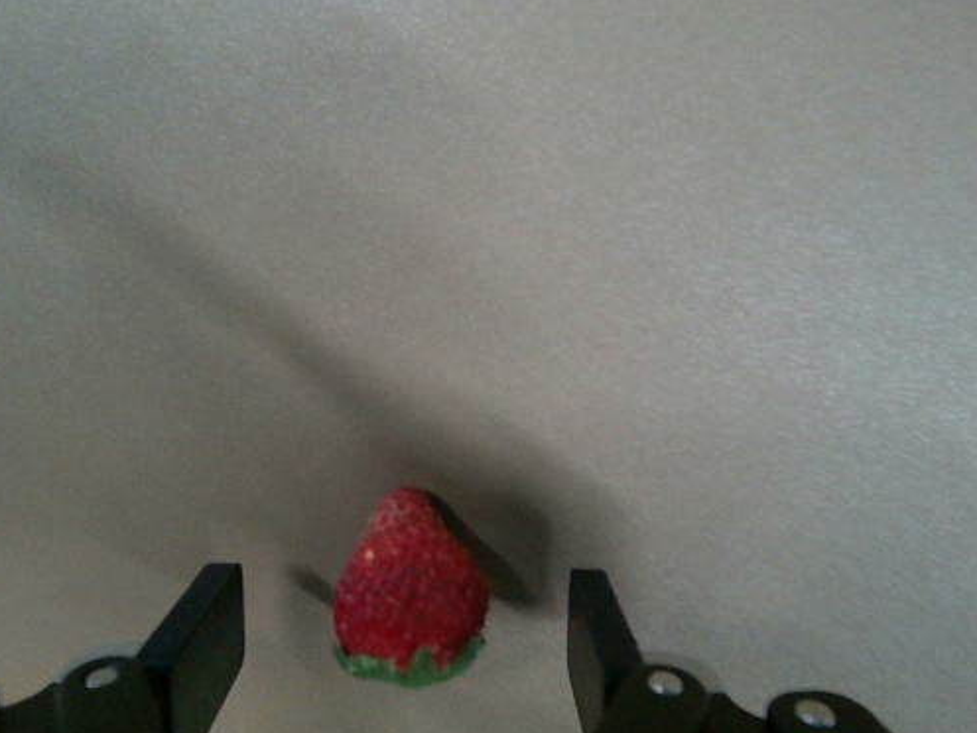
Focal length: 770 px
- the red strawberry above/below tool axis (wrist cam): 2 cm up
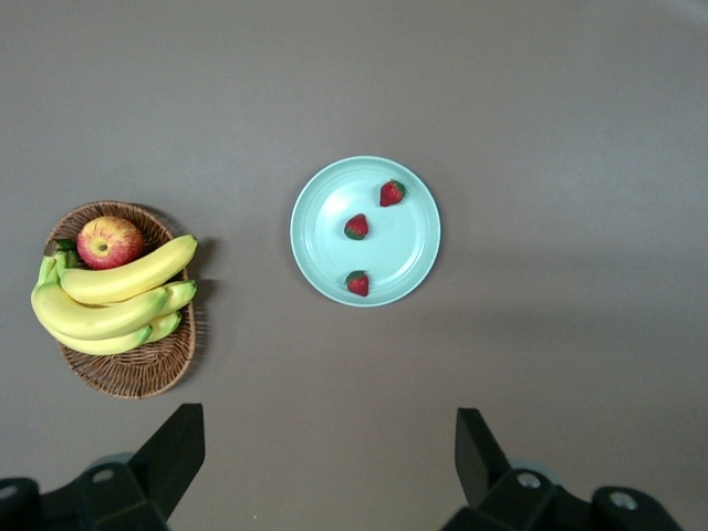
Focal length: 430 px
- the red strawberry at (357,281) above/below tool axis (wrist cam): 1 cm up
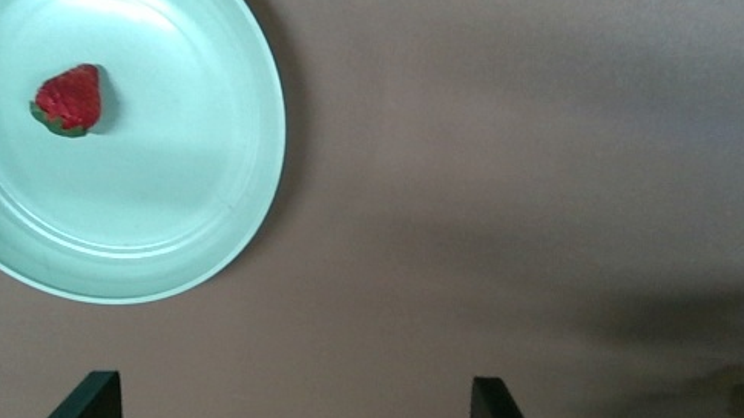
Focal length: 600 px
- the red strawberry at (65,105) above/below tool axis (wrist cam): 9 cm up
